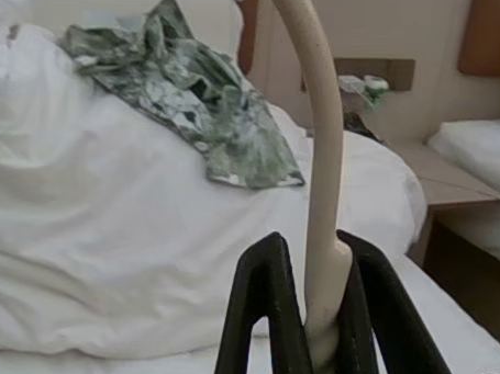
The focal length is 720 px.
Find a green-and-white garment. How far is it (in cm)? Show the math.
Pixel: (191, 93)
Edge pixels: (116, 24), (270, 189)
Apparent size = sqrt((270 - 116)**2 + (189 - 24)**2) = 226 px
Real size ~ 33.1 cm
Distance from the camera = focal length * real size / apparent size = 720 * 33.1 / 226 = 105.5 cm
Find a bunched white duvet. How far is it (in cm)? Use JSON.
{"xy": [4, 192], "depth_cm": 92.0}
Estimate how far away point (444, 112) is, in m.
2.110
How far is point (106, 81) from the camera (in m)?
0.974
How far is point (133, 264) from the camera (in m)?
0.935
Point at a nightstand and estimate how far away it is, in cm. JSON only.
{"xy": [450, 187], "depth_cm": 184.3}
